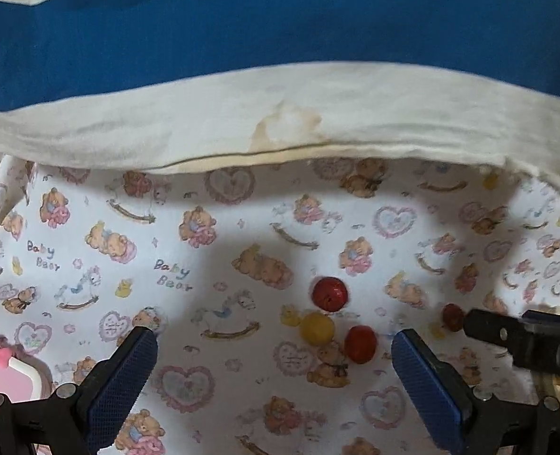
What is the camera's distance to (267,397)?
0.515 ft

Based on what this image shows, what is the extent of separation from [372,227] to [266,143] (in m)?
0.14

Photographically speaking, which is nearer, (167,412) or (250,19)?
(250,19)

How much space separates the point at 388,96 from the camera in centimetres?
11.0

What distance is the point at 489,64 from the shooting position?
9.3cm

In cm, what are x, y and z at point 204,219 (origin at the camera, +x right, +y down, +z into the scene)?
(-5.8, -0.6, 21.9)

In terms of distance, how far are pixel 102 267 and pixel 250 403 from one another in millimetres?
163

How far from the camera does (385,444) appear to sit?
0.14 m

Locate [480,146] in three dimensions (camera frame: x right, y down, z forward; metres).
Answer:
(0.099, -0.041, 0.114)

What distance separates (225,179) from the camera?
0.20 metres

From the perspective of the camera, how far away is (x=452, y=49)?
0.308 feet

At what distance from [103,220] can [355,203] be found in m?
0.20

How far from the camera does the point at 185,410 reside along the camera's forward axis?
5.50 inches

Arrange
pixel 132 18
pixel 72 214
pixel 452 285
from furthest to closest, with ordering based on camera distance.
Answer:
pixel 452 285 → pixel 72 214 → pixel 132 18

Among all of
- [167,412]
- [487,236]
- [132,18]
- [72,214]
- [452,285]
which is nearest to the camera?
[132,18]

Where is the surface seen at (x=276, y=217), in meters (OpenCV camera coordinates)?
(-0.003, -0.008, 0.222)

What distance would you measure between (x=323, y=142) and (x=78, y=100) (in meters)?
0.11

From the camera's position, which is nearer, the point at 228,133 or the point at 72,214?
the point at 228,133

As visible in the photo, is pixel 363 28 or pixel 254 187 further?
pixel 254 187

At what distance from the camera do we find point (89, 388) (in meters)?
0.06

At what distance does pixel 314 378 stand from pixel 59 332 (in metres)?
0.19

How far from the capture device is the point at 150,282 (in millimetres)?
204

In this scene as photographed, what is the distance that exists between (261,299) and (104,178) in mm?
155
